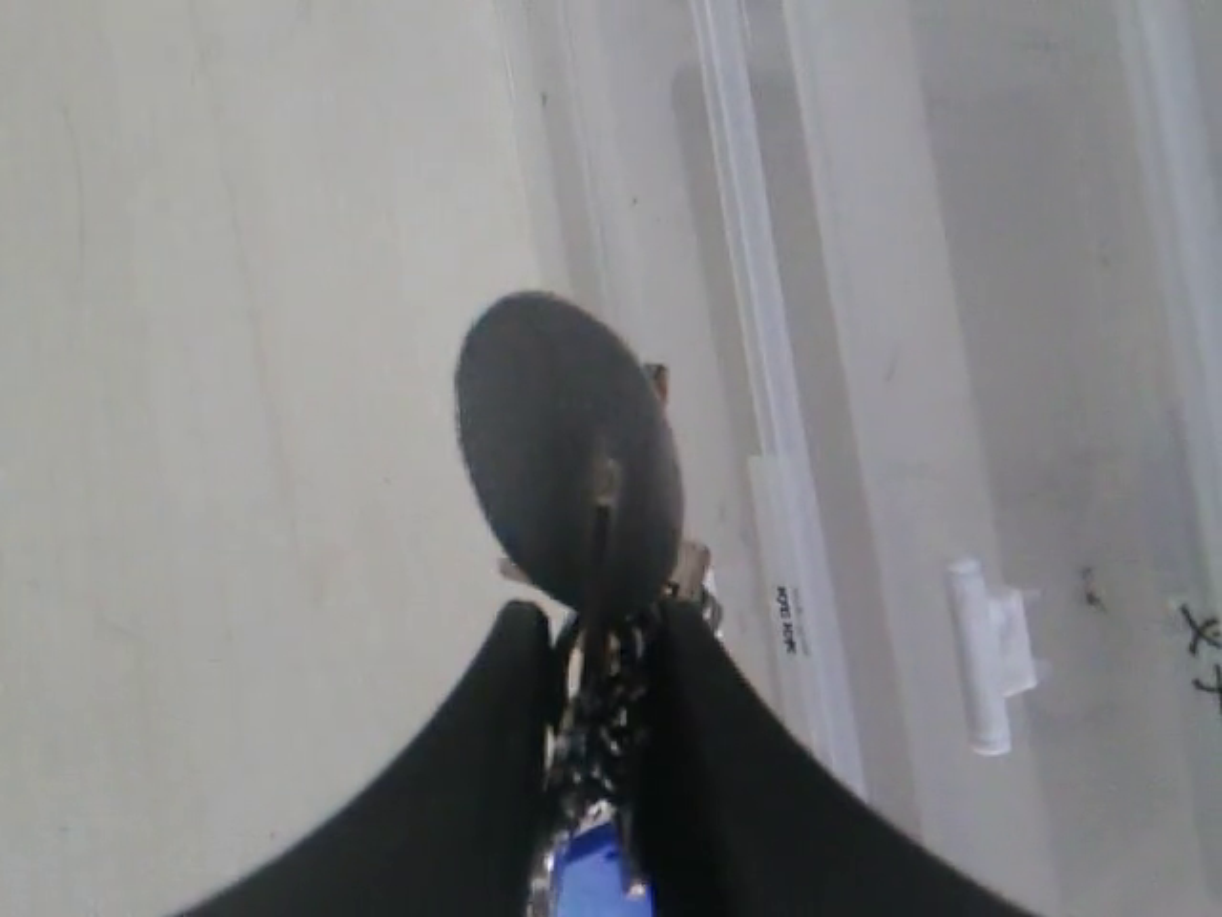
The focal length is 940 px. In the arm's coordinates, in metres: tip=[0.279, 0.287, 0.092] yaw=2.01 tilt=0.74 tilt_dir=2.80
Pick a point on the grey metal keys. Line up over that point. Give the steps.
Grey metal keys: at (569, 480)
Going straight down, the gripper lands at: (348, 617)
Error right in the image ≈ -0.013 m (measured parallel to the ground, though from here the point appears right of the landing spot)
Error up in the image ≈ 0.023 m
Image right, in the arm's axes = (cos(yaw), sin(yaw)) = (cos(2.01), sin(2.01)) = (-0.425, 0.905)
Image up, in the arm's axes = (-sin(yaw), cos(yaw)) = (-0.905, -0.425)
Move = error right × image right + error up × image up = -0.013 × (-0.425, 0.905) + 0.023 × (-0.905, -0.425) = (-0.015, -0.022) m
Target = tip + move = (0.279, 0.287) + (-0.015, -0.022) = (0.264, 0.265) m
Distance to move = √((-0.015)² + (-0.022)²) = 0.027 m
Lined up to begin with (within 0.02 m)? 0.027 ≥ 0.02, so no
